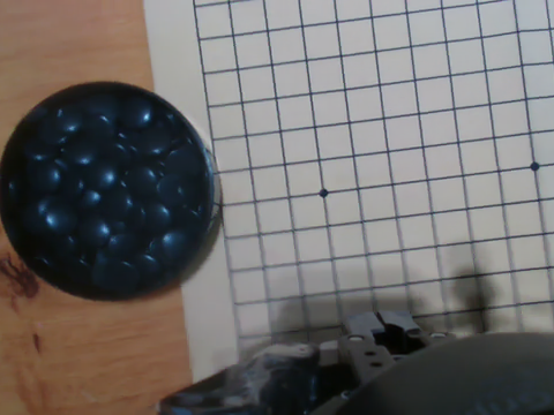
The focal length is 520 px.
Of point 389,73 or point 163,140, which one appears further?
point 389,73

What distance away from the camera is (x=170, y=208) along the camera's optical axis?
320 mm

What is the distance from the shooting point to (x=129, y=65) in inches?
14.24

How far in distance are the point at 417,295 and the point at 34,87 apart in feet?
0.978

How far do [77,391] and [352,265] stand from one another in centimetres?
20.7

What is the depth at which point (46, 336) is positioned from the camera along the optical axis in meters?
0.363

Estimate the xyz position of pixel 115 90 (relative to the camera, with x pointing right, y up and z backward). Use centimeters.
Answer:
(-9.9, 7.2, -32.4)

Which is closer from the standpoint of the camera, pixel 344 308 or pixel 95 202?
pixel 95 202

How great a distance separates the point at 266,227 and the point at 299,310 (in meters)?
0.061

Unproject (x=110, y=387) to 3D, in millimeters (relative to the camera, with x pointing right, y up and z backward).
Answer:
(-114, -124, -361)

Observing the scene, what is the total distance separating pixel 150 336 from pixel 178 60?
0.190m

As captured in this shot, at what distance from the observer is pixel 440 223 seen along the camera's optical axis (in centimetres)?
35.2

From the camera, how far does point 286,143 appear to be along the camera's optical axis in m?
0.356

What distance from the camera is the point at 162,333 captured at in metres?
0.359

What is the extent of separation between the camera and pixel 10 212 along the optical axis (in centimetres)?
32.0

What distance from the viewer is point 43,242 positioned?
12.72 inches

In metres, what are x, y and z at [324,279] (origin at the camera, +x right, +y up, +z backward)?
(0.033, -0.049, -0.355)

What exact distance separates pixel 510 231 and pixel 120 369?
281 mm

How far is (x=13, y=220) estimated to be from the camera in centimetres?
32.0

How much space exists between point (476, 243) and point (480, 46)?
0.133 metres

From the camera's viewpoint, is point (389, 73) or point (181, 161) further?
point (389, 73)
